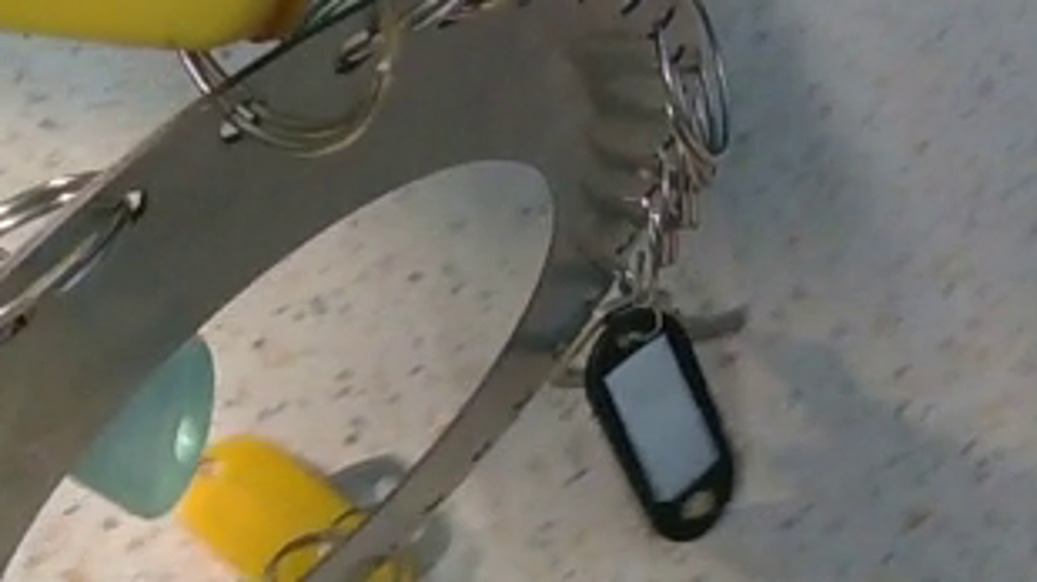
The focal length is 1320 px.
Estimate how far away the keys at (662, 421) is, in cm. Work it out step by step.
True size ≈ 2.1 cm
Edges: (611, 442), (714, 402)
Size in pixels = √((714 - 611)² + (442 - 402)²) = 110 px
Distance from the camera = focal length × true size / size in pixels = 1320 × 2.1 / 110 = 25.2 cm
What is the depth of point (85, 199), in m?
0.097
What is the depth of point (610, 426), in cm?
24.1
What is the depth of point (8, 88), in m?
0.281
